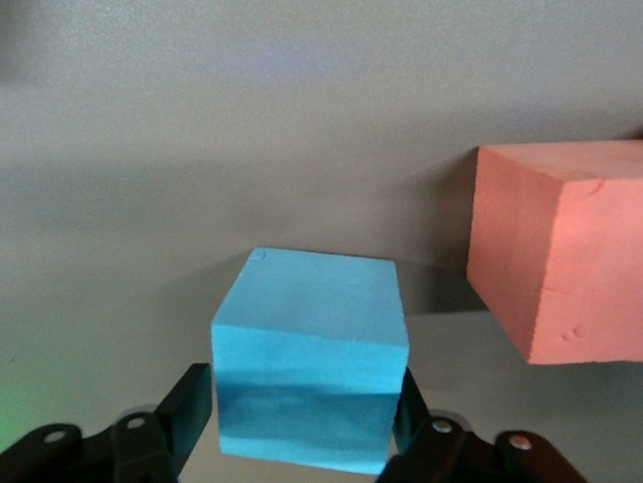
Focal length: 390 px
(1) I need the depth offset of point column 529, row 61 relative to the orange block located at column 563, row 261, please. A rough figure will do.
Solution: Approx. 31 millimeters
(2) What's the distance to the light blue block located at column 311, row 322 from the camera position? A rough figure will do.
Solution: Approx. 123 millimeters
(3) In terms of distance from the camera, does point column 381, row 218 exceed point column 546, row 303?
Solution: Yes
(4) Say the depth of point column 577, row 61. A rough figure will do.
Solution: Approx. 137 millimeters
(5) Please report the distance between the lens and point column 238, row 449. A rough figure will do.
Solution: Approx. 138 millimeters
(6) Quick one: depth of point column 554, row 342? A rough figure will do.
Solution: Approx. 117 millimeters
(7) Give the depth of point column 613, row 280 relative to the camera. A rough figure will do.
Solution: Approx. 108 millimeters
